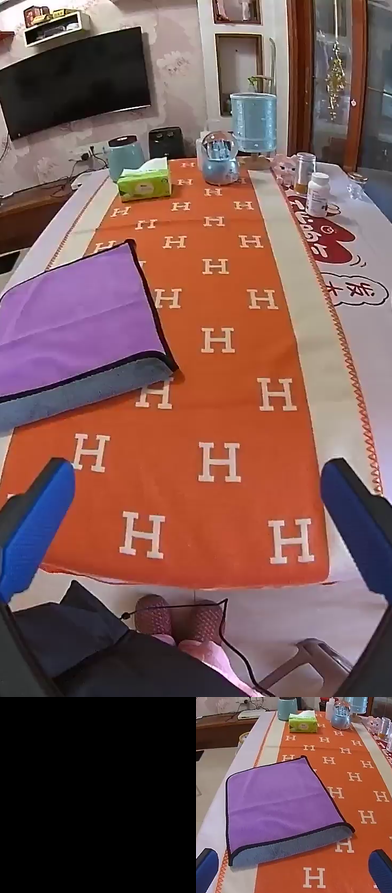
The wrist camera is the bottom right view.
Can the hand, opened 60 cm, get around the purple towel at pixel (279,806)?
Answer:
yes
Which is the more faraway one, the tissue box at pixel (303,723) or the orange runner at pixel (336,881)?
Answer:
Seen from the camera, of the tissue box at pixel (303,723) and the orange runner at pixel (336,881) the further one is the tissue box.
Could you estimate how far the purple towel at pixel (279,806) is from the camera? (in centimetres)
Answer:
From the lens, the purple towel at pixel (279,806) is about 49.0 cm away.
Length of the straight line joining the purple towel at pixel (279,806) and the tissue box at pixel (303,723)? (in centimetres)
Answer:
Measured in 3D, the distance from the purple towel at pixel (279,806) to the tissue box at pixel (303,723) is 49.8 cm.
